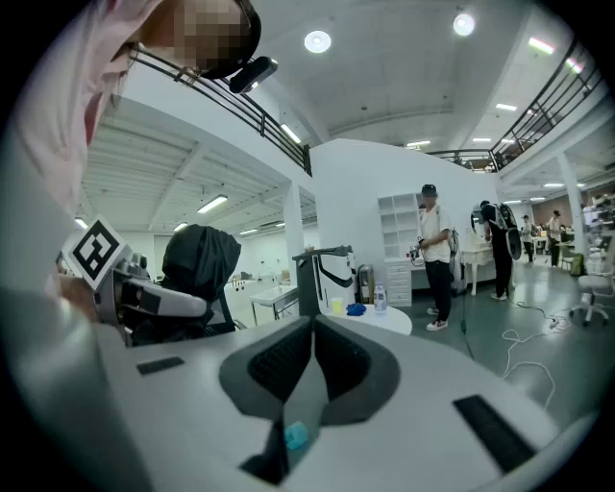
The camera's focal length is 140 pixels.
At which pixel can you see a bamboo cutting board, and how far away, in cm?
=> can't see any bamboo cutting board
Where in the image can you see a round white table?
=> [384, 323]
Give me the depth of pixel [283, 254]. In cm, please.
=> 573cm
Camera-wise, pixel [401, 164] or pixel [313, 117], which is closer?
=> pixel [401, 164]
